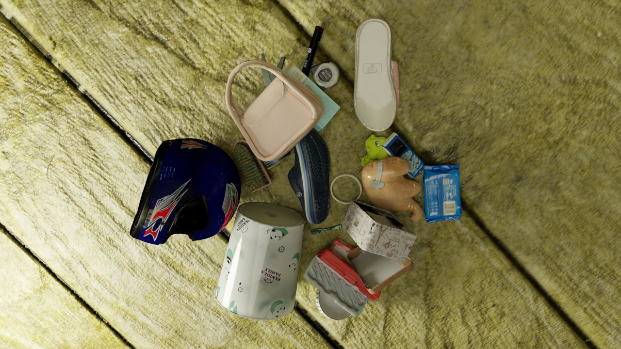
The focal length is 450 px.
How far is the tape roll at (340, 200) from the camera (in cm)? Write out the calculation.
Edge pixels: (329, 189), (362, 189)
Real span parallel to the image plane: about 8.9 cm
Span in the image = 362 - 329 = 33 px
Depth = focal length * real span / span in the image = 450 * 8.9 / 33 = 121.4 cm
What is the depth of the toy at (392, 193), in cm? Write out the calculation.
Edge pixels: (363, 168), (421, 218)
Real span parallel to the image plane: about 19.9 cm
Span in the image = sqrt((421 - 363)^2 + (218 - 168)^2) = 77 px
Depth = focal length * real span / span in the image = 450 * 19.9 / 77 = 116.3 cm
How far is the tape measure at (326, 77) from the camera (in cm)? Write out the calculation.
Edge pixels: (314, 79), (338, 69)
Real span parallel to the image plane: about 6.7 cm
Span in the image = sqrt((338 - 314)^2 + (79 - 69)^2) = 26 px
Depth = focal length * real span / span in the image = 450 * 6.7 / 26 = 116.0 cm
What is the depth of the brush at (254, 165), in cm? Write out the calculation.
Edge pixels: (239, 139), (261, 189)
Real span parallel to the image plane: about 14.8 cm
Span in the image = sqrt((261 - 239)^2 + (189 - 139)^2) = 55 px
Depth = focal length * real span / span in the image = 450 * 14.8 / 55 = 121.1 cm
